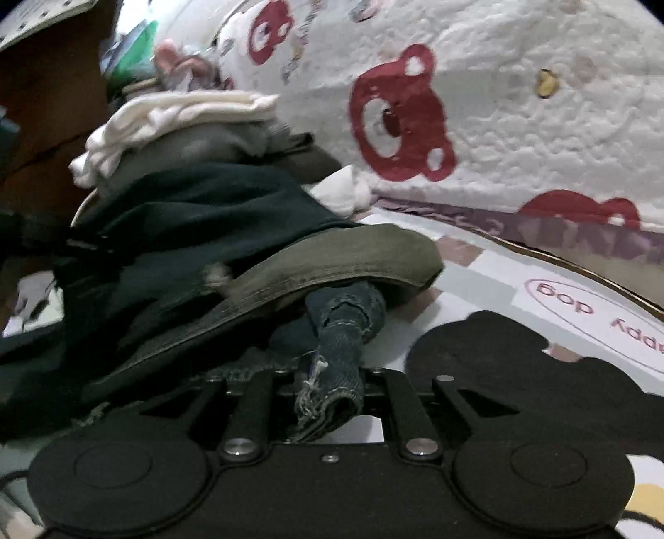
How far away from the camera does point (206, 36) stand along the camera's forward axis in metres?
0.820

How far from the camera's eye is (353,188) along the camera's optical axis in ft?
1.611

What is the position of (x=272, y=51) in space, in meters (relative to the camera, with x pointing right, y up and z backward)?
(-0.152, 0.610, -0.618)

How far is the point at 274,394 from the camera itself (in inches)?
3.35

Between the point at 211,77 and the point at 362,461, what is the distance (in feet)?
2.912

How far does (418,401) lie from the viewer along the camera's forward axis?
76mm

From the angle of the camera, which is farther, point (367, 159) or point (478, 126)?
point (367, 159)

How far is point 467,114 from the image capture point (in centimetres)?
37.2

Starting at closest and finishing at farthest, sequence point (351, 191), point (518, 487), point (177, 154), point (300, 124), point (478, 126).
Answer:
1. point (518, 487)
2. point (177, 154)
3. point (478, 126)
4. point (351, 191)
5. point (300, 124)

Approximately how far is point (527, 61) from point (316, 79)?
44.2 cm

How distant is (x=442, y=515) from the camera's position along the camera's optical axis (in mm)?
37

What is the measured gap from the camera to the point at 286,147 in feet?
1.309

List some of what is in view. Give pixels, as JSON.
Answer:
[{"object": "olive cloth", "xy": [332, 261]}]

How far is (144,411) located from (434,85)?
0.515m

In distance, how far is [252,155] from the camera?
36.8 centimetres

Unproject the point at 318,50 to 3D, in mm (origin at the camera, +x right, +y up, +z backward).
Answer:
(-28, 508, -519)

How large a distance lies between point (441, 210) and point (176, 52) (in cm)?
80.5

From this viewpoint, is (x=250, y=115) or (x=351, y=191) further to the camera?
(x=351, y=191)
